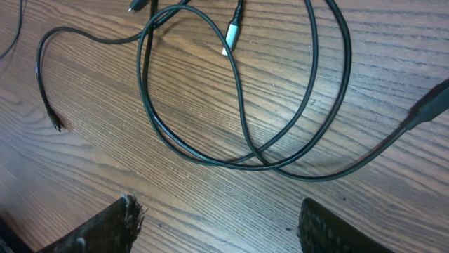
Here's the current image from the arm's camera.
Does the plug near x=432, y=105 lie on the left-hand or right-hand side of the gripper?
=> right
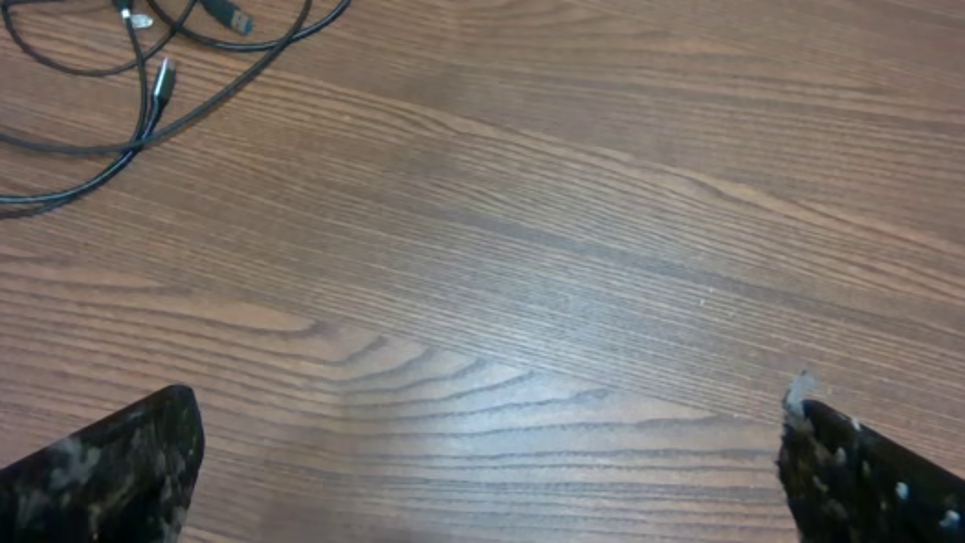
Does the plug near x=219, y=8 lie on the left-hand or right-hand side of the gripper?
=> left
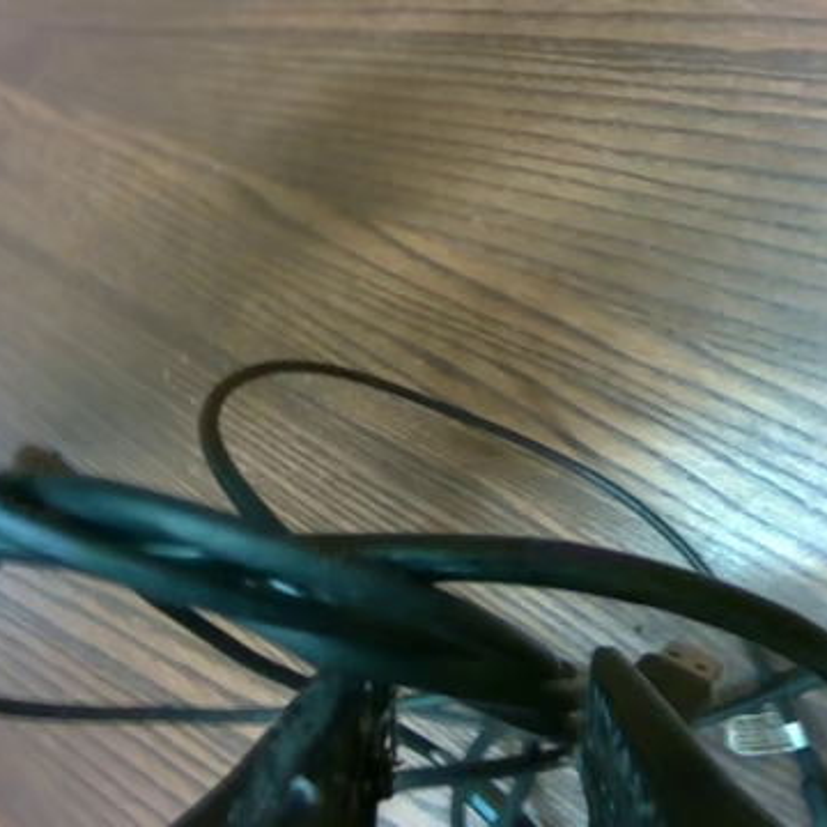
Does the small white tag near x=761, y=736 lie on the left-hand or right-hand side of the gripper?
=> right
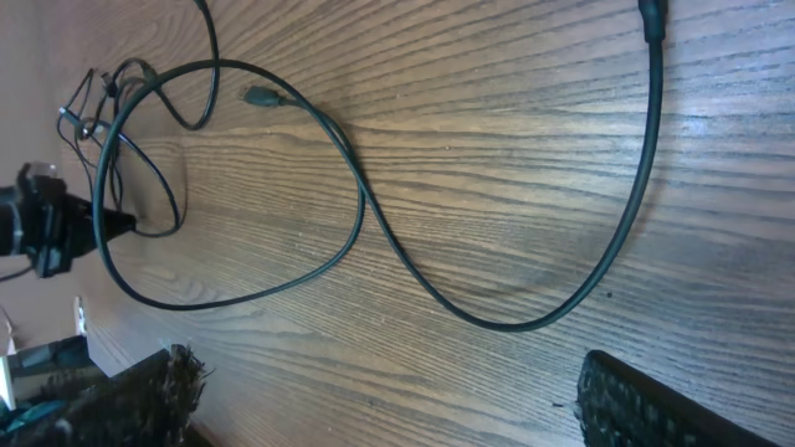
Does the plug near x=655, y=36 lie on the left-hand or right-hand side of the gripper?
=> right
